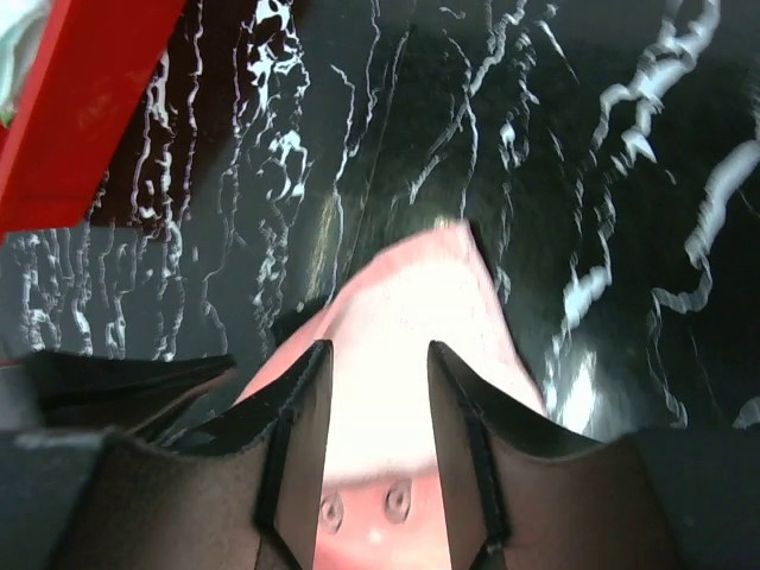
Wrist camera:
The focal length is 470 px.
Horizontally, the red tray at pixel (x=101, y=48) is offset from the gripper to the left.
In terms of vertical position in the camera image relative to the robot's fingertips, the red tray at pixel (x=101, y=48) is further up.
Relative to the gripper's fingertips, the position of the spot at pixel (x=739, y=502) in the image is lower.
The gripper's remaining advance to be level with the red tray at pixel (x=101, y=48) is 22.0 cm.
